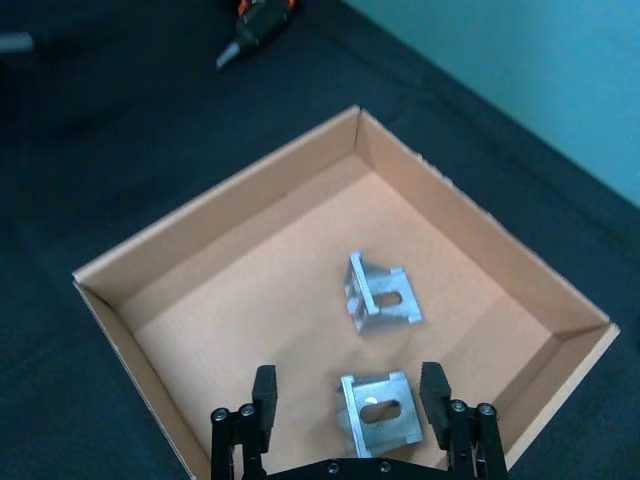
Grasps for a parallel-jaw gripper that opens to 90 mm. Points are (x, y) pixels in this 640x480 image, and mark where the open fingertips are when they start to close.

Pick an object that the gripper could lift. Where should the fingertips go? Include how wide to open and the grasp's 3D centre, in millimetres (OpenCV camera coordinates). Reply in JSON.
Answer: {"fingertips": [[348, 250], [374, 358]], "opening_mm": 66, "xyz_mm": [24, 35, 228]}

